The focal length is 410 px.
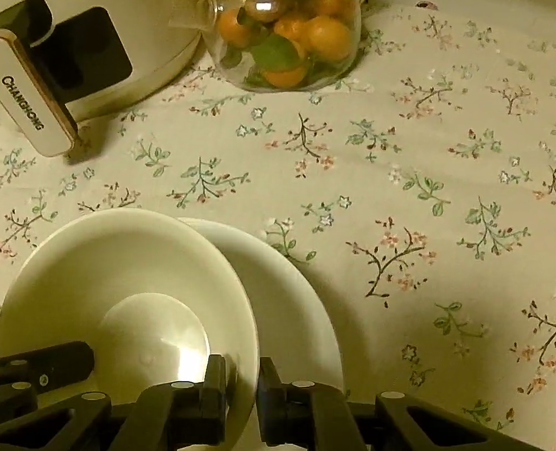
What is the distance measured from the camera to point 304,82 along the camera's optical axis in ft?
1.071

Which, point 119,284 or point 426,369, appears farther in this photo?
point 426,369

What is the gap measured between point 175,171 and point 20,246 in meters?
0.142

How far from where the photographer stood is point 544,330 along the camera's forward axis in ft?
0.708

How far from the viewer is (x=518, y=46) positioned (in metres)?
0.364

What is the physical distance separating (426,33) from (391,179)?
0.205m

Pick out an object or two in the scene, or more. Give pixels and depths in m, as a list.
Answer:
- plate [290,298]: 0.180 m
- bowl [123,277]: 0.166 m

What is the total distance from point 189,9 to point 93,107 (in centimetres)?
12.5

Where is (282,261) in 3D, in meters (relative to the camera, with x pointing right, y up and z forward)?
(0.002, -0.016, 0.186)

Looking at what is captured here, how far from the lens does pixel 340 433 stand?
0.070 m

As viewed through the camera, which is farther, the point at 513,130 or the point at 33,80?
the point at 513,130

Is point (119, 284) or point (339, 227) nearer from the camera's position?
point (119, 284)

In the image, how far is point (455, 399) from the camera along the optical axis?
20.1 centimetres

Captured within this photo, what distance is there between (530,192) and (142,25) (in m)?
0.327

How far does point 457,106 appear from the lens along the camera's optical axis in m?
0.317

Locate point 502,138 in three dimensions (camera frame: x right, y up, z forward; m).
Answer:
(0.185, 0.075, 0.298)

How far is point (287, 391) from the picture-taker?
101 mm

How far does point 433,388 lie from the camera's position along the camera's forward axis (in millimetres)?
206
